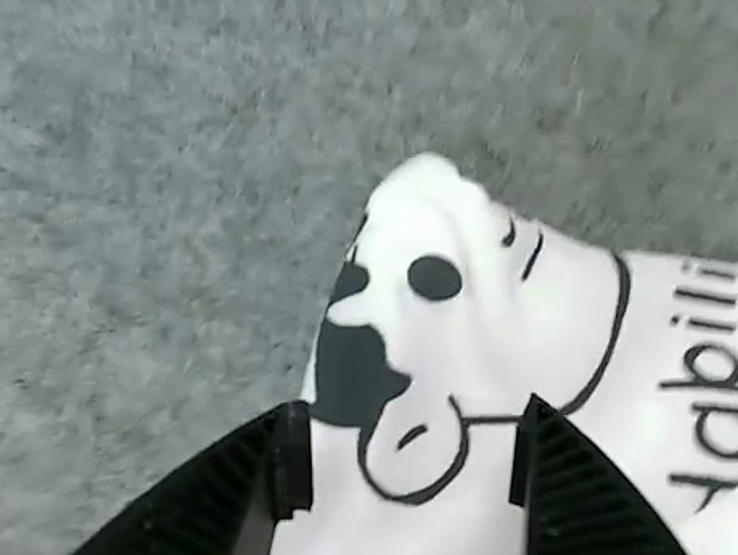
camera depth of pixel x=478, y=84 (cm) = 18.8
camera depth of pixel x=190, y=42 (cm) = 17.2
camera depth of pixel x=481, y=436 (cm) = 16.2
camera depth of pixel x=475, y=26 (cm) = 18.7
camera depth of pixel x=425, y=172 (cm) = 17.9
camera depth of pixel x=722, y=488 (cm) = 16.2
